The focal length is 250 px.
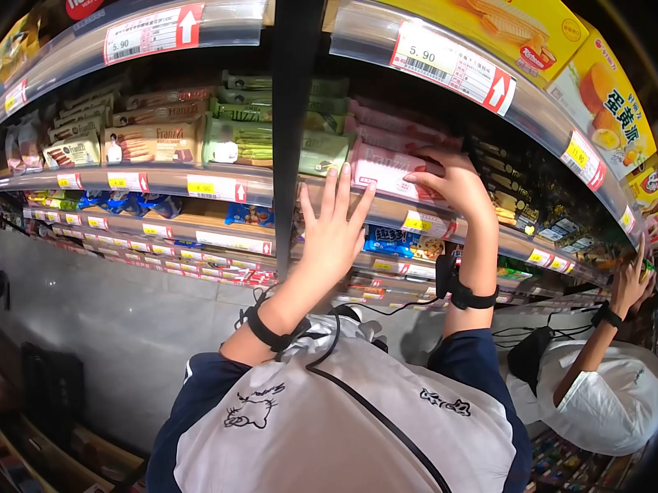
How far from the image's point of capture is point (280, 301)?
331 mm

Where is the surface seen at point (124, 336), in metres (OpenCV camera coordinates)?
(-1.373, 0.595, 1.203)

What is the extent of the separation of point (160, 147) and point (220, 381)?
1.076 feet

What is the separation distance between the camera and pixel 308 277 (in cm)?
32.6

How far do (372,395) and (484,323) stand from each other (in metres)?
0.217

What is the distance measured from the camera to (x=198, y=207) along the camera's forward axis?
544 millimetres

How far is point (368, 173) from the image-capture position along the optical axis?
12.79 inches

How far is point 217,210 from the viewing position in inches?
21.97

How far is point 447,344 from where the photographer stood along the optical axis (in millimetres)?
328

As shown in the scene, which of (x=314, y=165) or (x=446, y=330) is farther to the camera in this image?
(x=446, y=330)

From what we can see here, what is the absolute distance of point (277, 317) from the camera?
0.329m

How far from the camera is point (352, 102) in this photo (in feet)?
1.102

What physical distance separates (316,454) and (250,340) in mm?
205

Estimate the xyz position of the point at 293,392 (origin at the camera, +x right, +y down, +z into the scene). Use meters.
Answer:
(-0.032, 0.140, 0.212)

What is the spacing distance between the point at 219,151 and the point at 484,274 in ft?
1.285

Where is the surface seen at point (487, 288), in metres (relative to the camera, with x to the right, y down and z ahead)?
(0.223, 0.056, 0.300)

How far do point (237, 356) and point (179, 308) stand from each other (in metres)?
1.174

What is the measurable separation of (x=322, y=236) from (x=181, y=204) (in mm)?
403

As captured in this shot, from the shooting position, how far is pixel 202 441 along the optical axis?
13.6 cm
